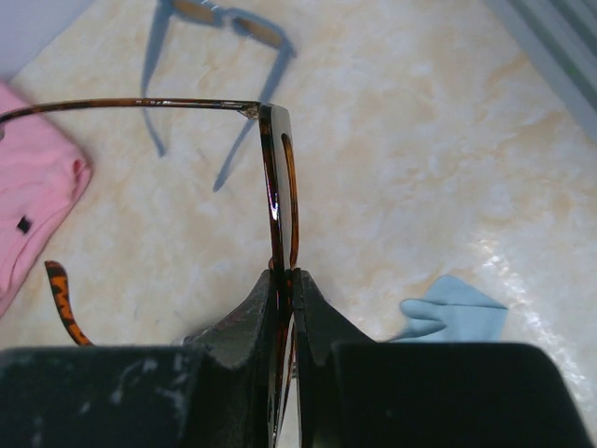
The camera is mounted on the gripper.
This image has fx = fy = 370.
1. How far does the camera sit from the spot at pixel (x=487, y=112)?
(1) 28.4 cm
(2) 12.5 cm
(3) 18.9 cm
1
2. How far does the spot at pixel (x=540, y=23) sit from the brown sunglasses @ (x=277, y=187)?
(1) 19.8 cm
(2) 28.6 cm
2
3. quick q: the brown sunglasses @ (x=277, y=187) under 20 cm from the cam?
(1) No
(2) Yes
2
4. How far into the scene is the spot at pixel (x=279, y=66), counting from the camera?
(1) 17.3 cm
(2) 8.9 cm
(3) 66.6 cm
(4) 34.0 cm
4
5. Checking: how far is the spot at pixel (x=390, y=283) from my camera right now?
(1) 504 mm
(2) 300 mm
2
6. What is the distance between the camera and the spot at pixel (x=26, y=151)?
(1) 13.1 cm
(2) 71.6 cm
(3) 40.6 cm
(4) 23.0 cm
3
